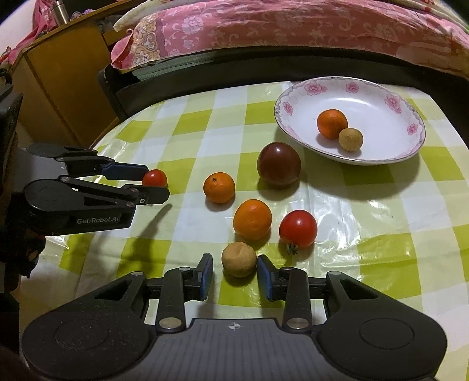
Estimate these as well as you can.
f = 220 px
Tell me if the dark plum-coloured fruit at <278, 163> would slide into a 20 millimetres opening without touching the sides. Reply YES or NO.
NO
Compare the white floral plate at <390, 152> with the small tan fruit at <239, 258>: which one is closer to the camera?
The small tan fruit is closer.
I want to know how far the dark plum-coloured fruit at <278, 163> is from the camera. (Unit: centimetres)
19.0 centimetres from the camera.
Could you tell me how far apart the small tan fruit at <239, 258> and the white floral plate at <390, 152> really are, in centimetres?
Just about 19.2 centimetres.
